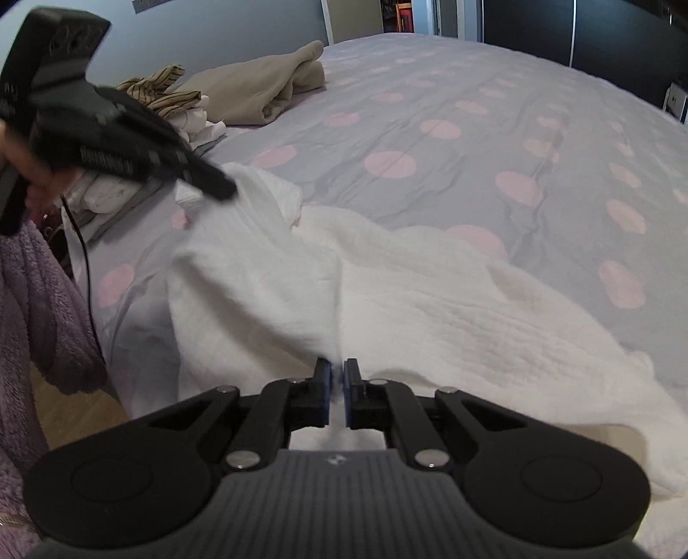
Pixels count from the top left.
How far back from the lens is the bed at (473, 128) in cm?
46.0cm.

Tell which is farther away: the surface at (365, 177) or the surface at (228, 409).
The surface at (365, 177).

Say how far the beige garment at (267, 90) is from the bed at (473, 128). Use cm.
38.9cm.

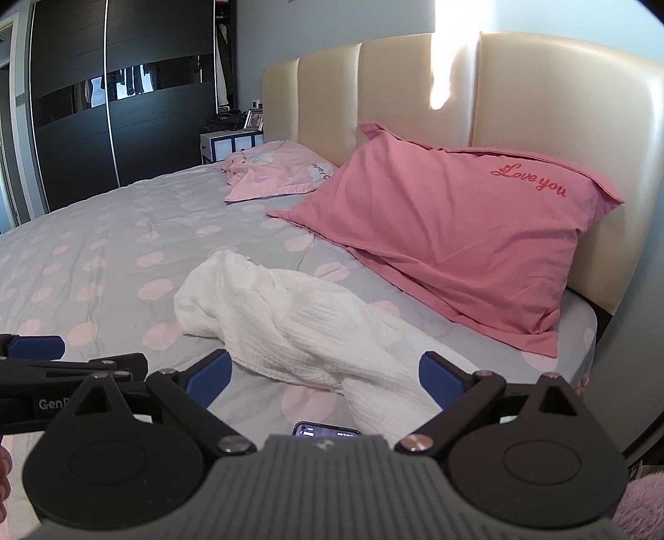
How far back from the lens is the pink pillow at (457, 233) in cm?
49.8cm.

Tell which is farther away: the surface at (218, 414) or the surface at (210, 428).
The surface at (218, 414).

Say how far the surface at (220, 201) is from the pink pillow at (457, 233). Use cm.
74.5cm.

